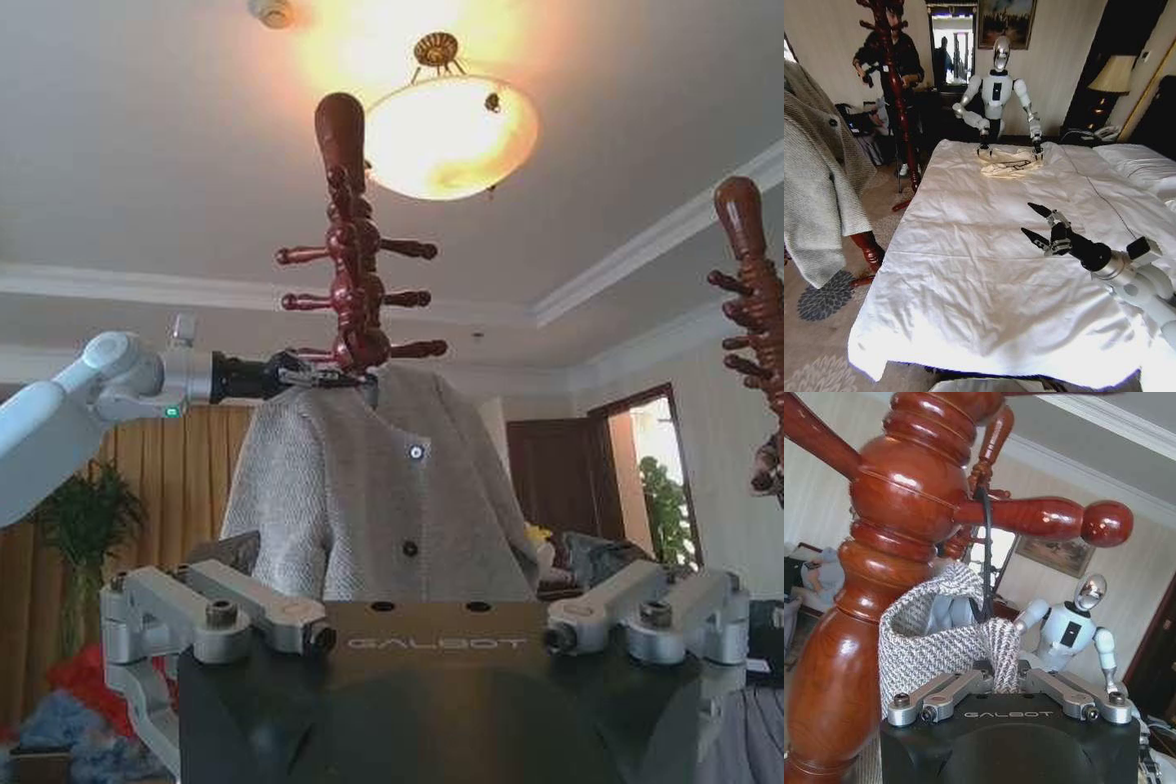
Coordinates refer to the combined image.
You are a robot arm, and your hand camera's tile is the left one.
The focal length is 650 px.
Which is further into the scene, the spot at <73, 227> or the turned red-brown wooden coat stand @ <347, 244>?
The spot at <73, 227> is further away.
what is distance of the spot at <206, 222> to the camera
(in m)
That's 3.094 metres.
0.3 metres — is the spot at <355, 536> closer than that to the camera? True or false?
false
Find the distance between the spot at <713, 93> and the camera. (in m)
It's about 2.451 metres away.
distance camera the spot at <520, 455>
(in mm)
Estimated at 5179 millimetres.
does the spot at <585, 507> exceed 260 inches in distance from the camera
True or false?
false
